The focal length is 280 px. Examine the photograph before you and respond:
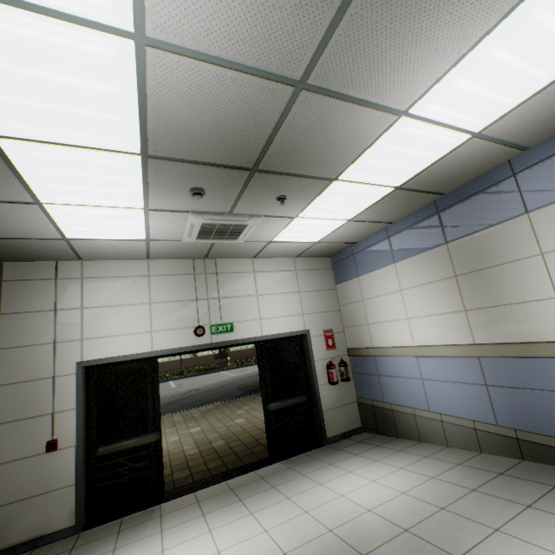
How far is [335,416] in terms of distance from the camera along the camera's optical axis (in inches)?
227

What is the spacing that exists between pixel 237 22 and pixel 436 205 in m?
3.81

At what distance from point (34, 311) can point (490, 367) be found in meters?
6.54

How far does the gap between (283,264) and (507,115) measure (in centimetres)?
428

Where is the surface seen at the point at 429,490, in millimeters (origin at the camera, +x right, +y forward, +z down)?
(1696, 3092, 2372)

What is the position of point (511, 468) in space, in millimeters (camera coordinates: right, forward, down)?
(2699, 3205, 2208)

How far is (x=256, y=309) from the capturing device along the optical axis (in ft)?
18.5

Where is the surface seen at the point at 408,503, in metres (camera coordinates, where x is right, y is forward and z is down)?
(1.38, 2.93, 2.38)

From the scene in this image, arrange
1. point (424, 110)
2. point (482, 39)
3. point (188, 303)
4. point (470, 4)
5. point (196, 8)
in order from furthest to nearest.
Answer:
point (188, 303)
point (424, 110)
point (482, 39)
point (470, 4)
point (196, 8)

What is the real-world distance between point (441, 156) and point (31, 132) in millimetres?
3771

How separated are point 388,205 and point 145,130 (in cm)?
338

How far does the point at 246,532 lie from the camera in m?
2.98

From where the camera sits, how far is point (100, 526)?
3.85m

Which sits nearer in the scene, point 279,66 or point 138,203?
point 279,66

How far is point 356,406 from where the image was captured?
602 cm

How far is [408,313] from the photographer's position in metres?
4.76

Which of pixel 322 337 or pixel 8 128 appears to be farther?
pixel 322 337

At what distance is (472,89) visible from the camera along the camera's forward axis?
7.18 feet

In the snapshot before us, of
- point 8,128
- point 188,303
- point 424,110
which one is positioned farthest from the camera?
point 188,303

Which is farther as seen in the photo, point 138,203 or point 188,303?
point 188,303

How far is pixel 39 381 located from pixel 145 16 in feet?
15.6

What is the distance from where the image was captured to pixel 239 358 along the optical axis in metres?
34.6

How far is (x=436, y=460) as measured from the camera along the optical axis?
3824 mm
